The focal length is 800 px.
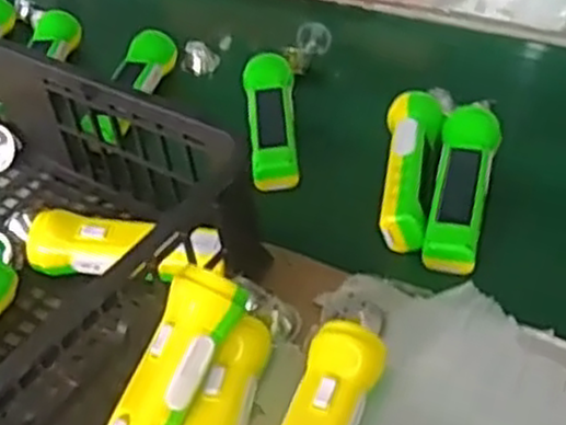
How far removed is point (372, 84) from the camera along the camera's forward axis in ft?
3.277

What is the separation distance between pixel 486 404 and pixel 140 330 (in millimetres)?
232

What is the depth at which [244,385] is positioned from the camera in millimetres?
540

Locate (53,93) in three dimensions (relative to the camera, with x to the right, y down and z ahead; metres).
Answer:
(-0.197, -0.102, 0.685)

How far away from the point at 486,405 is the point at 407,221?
6.23 inches

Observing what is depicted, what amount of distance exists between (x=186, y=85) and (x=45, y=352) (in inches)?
18.53

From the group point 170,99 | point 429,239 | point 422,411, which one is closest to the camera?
point 422,411

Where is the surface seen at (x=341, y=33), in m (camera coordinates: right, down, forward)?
(0.071, -0.218, 0.963)

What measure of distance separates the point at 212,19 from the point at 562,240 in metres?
0.751

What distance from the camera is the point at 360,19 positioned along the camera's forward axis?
94.5 cm

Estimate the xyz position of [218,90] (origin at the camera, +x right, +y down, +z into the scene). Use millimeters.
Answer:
(-71, -135, 879)

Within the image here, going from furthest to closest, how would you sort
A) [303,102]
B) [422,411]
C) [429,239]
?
[303,102] → [429,239] → [422,411]

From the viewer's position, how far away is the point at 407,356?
56.8 cm

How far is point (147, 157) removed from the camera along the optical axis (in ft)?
2.142

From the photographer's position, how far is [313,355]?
1.762 ft

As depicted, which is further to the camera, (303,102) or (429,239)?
(303,102)

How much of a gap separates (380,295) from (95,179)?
283 millimetres

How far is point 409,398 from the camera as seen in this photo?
0.546 meters

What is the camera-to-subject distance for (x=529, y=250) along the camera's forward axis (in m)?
1.462

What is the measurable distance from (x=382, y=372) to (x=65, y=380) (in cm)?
20.7

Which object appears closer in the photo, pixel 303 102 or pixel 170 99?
pixel 170 99

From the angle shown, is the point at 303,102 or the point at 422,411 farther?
the point at 303,102

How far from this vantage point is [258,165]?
0.716 meters
